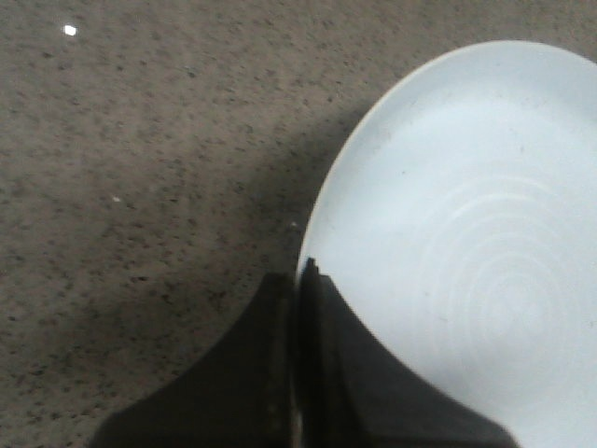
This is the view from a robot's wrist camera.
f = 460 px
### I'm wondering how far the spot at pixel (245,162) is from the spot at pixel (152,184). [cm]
4 cm

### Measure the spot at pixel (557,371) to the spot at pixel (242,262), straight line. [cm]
They're about 13 cm apart.

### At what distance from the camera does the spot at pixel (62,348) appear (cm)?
17 cm, roughly.

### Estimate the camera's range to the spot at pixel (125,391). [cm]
I'd say 17 cm.

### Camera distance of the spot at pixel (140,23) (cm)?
22 cm.

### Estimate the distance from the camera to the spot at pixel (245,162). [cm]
21 cm.

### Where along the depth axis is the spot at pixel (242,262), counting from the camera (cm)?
Somewhere near 20 cm.

